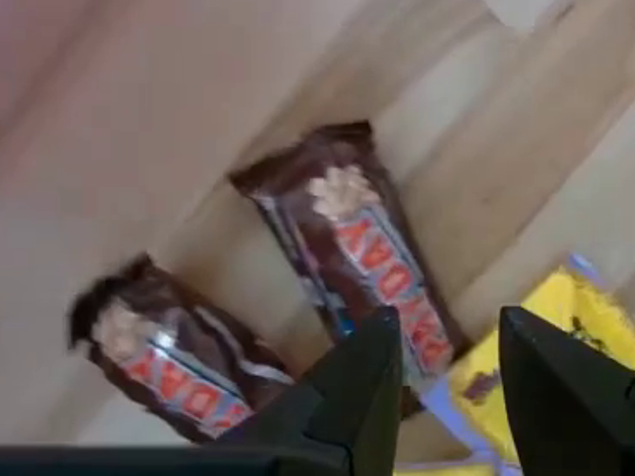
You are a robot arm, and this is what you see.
what is distance of the surface at (620, 205) to the camera approx. 18.2 centimeters
Less than 30 centimeters from the camera: is that where the surface at (393, 276) is? yes
How far away from the viewer does the surface at (459, 118) sit? approx. 17.3 centimeters
Report the depth value at the surface at (483, 353). approx. 18.5 centimeters
